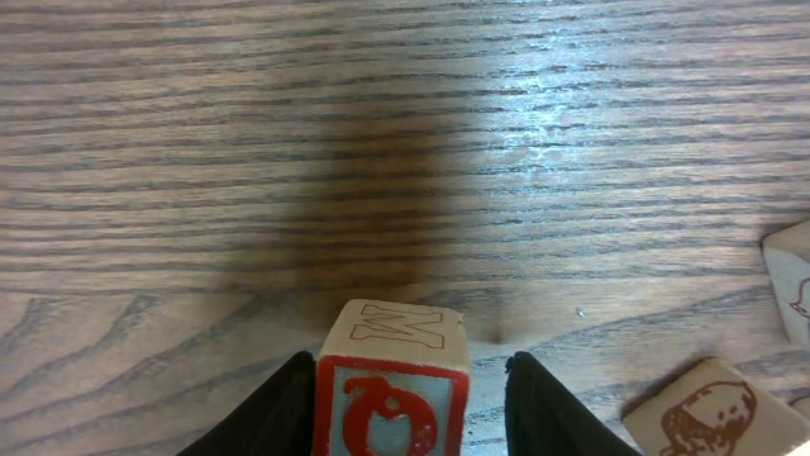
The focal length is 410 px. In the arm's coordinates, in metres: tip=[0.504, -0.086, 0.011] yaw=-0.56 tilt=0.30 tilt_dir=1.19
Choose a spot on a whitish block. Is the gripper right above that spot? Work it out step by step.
Whitish block: at (786, 246)
Spot straight below the gripper: (401, 374)
Error right in the picture ≈ 0.087 m
Error up in the picture ≈ 0.030 m
Picture right, in the arm's axes = (cos(yaw), sin(yaw)) = (cos(-0.56), sin(-0.56)) = (0.847, -0.531)
Picture up, in the arm's axes = (-sin(yaw), cos(yaw)) = (0.531, 0.847)
Move = error right · picture right + error up · picture up = 0.087 · (0.847, -0.531) + 0.030 · (0.531, 0.847) = (0.090, -0.021) m
Target = tip + move = (0.504, -0.086) + (0.090, -0.021) = (0.594, -0.107) m
Length of the move = √(0.090² + (-0.021)²) = 0.092 m
Lined up (within 0.02 m)? 0.092 ≥ 0.02, so no
